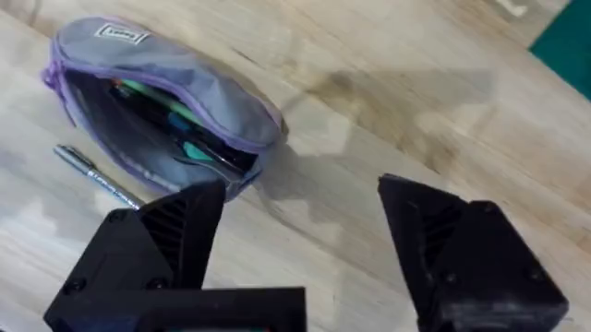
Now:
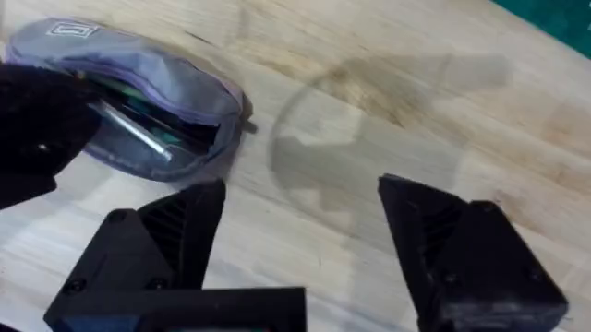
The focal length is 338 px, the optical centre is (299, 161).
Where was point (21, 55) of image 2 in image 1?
[69, 58]
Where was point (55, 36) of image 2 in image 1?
[104, 39]
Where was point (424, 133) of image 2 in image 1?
[459, 182]
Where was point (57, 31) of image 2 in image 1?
[106, 34]
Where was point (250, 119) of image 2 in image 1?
[286, 145]
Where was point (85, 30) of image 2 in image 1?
[135, 36]
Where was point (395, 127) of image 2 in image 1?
[431, 173]
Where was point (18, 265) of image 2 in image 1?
[17, 262]
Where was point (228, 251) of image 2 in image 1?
[242, 274]
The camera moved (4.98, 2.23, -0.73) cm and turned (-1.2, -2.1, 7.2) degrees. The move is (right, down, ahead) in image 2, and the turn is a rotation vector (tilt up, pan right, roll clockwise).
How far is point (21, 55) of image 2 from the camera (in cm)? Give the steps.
In image 1: (69, 58)
Lens distortion: small
With the camera's turn undone = (69, 58) rotated by (1.2, 2.1, -7.2) degrees = (74, 81)
Disparity in x = 74 − 21 = 53 px
Pixels from centre = 74 − 299 = -225 px
Depth = (focal length × move right − pixels from centre × move ahead) / disparity = (338 × 4.98 − (-225) × (-0.73)) / 53 = (1683.24 − 164.25) / 53 = 1518.99 / 53 = 28.7 cm
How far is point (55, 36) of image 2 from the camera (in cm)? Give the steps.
In image 1: (104, 39)
Lens distortion: small
With the camera's turn undone = (104, 39) rotated by (1.2, 2.1, -7.2) degrees = (105, 58)
Disparity in x = 105 − 55 = 50 px
Pixels from centre = 105 − 299 = -194 px
Depth = (focal length × move right − pixels from centre × move ahead) / disparity = (338 × 4.98 − (-194) × (-0.73)) / 50 = (1683.24 − 141.62) / 50 = 1541.62 / 50 = 30.8 cm
